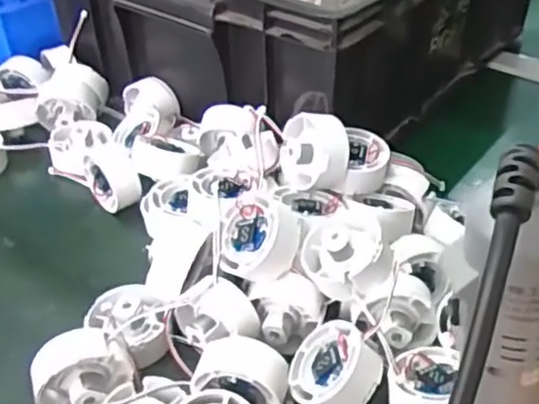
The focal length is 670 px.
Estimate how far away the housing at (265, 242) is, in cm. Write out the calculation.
Opposite edges: (261, 194), (261, 281)
Physical size ≈ 5.7 cm
Apparent size = 281 − 194 = 87 px
Distance = focal length × physical size ÷ apparent size = 670 × 5.7 ÷ 87 = 43.9 cm
